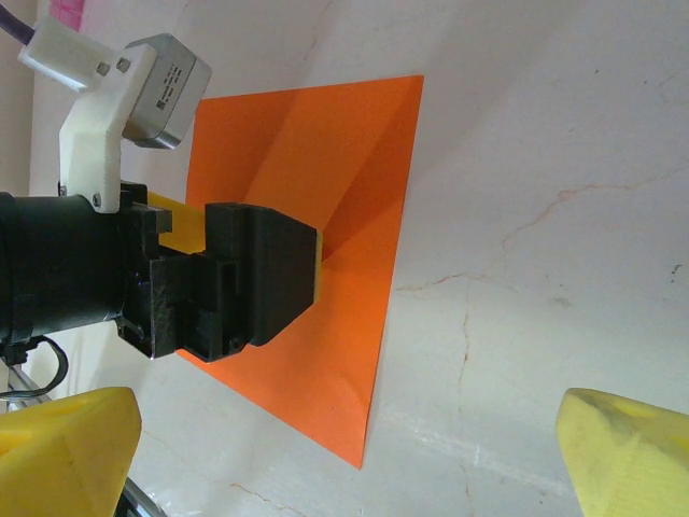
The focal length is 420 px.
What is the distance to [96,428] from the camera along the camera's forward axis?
3.14 inches

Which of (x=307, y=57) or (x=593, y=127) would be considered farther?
(x=307, y=57)

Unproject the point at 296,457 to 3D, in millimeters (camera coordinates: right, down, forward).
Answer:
(-27, 116, 246)

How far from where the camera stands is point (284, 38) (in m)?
0.257

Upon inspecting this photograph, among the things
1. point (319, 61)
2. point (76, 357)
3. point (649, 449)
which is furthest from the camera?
point (76, 357)

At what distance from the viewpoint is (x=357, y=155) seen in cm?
22.0

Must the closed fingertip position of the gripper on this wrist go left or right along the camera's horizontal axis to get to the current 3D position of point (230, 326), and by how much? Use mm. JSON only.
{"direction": "left", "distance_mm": 47}

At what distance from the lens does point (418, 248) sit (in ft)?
0.645

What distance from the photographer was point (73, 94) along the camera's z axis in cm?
48.9

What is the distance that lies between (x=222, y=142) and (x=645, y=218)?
253 millimetres

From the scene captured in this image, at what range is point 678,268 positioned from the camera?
13.5cm

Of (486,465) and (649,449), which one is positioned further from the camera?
(486,465)

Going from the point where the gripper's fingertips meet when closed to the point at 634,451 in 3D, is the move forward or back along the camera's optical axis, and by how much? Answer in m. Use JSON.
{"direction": "back", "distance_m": 0.023}

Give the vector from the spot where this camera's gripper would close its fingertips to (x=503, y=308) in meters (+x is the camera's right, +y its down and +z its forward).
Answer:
(0.064, -0.013, 0.077)

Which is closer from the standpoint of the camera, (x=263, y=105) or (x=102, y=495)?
(x=102, y=495)

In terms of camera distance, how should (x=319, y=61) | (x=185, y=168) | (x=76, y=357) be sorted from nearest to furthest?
(x=319, y=61)
(x=185, y=168)
(x=76, y=357)

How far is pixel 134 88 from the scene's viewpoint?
0.547ft

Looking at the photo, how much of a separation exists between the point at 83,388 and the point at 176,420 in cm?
20.0

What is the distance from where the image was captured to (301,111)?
0.246 metres

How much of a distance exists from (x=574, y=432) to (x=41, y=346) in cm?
65.5

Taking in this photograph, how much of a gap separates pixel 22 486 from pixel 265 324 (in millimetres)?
118

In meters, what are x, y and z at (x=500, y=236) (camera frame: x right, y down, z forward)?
(0.064, -0.009, 0.172)

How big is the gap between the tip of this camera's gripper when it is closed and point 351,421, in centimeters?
13.7

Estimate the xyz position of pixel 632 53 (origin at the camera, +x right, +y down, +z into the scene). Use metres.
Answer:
(0.100, -0.071, 0.144)

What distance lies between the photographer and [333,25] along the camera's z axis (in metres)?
0.231

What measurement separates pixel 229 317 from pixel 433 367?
0.304 ft

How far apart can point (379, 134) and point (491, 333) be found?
109mm
